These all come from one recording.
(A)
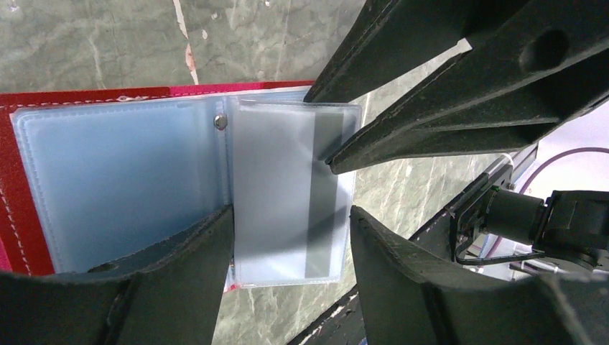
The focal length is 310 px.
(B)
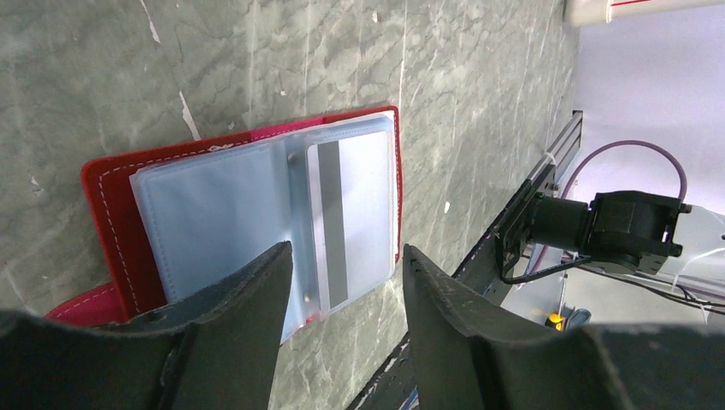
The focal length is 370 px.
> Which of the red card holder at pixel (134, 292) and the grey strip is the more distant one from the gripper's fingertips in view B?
red card holder
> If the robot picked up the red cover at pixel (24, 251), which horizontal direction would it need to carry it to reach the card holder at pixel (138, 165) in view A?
right
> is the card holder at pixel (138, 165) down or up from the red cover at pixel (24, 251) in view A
up
